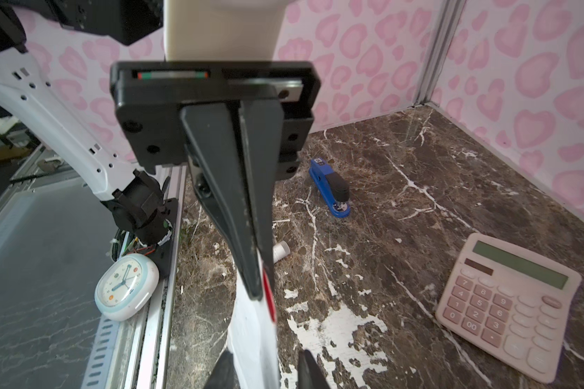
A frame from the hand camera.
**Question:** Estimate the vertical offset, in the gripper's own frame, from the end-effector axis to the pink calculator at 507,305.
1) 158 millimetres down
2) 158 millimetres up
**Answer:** 1)

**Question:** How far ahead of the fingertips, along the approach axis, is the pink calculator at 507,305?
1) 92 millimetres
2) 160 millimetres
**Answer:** 2)

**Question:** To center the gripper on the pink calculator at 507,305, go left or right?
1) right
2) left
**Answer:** 1)

